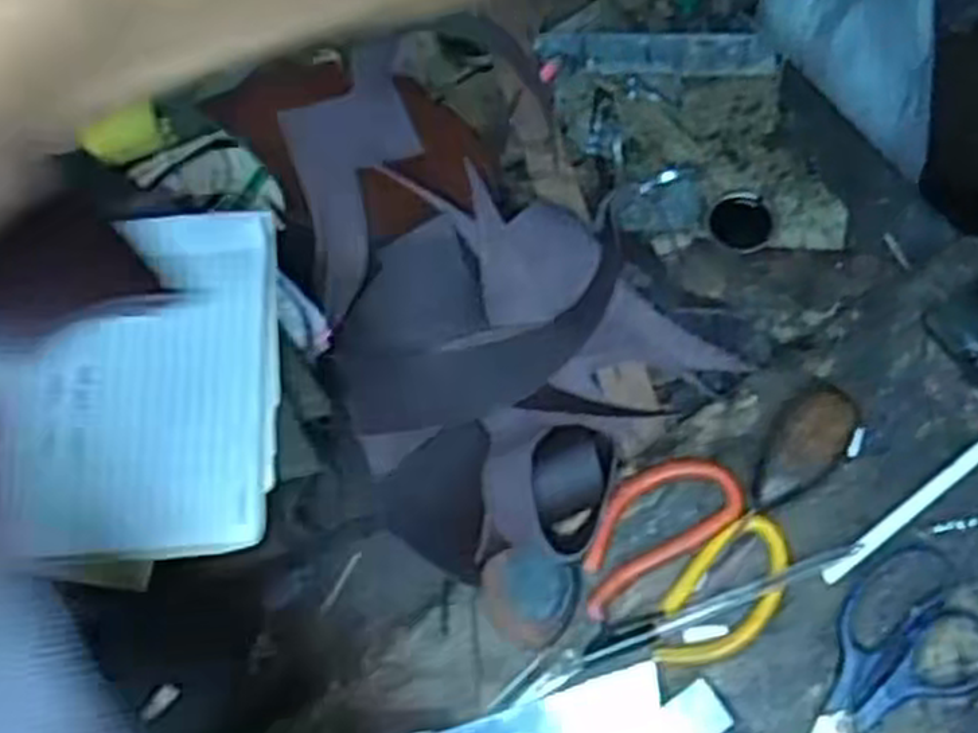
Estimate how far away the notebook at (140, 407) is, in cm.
44.7
